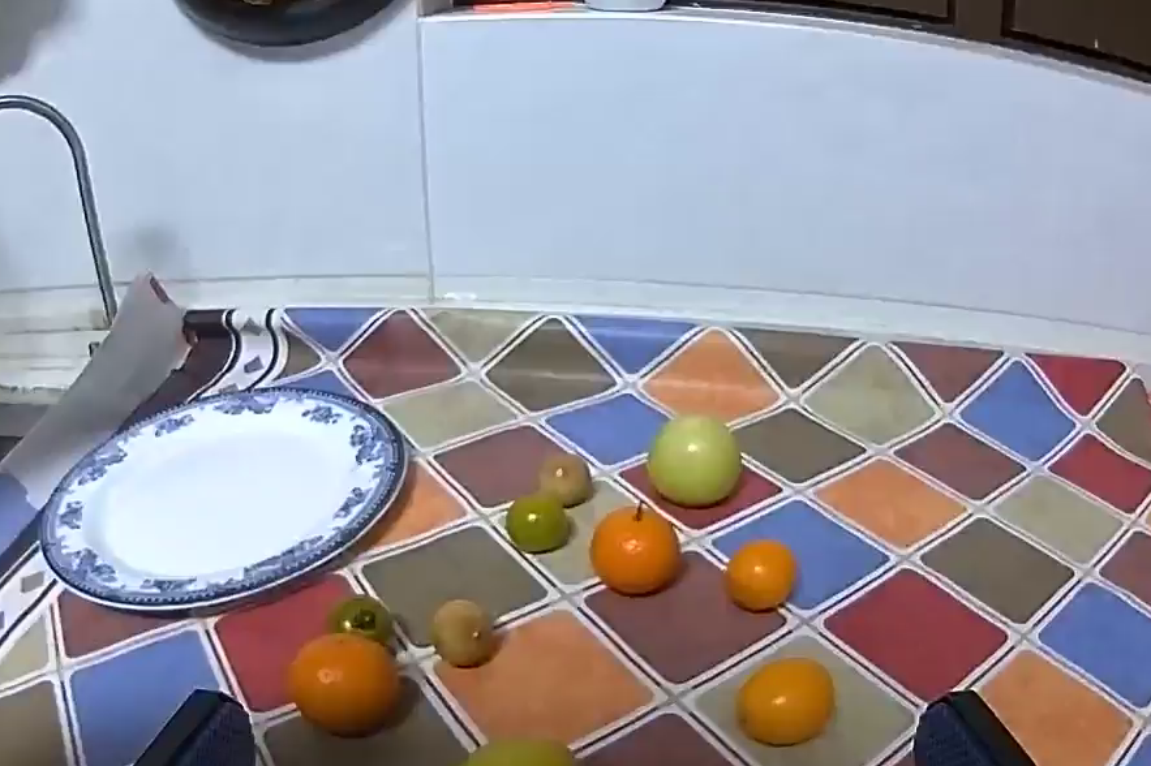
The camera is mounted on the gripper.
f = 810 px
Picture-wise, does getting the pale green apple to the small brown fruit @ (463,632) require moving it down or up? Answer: down
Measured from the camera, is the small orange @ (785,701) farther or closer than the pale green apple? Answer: closer
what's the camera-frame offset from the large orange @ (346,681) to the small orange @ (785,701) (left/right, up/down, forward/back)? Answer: right by 6.5 inches / down by 0.3 inches / forward by 0.0 inches
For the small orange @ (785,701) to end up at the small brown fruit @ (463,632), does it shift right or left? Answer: left
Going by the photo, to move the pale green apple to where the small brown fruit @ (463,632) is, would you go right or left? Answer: left
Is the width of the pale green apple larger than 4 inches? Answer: nope
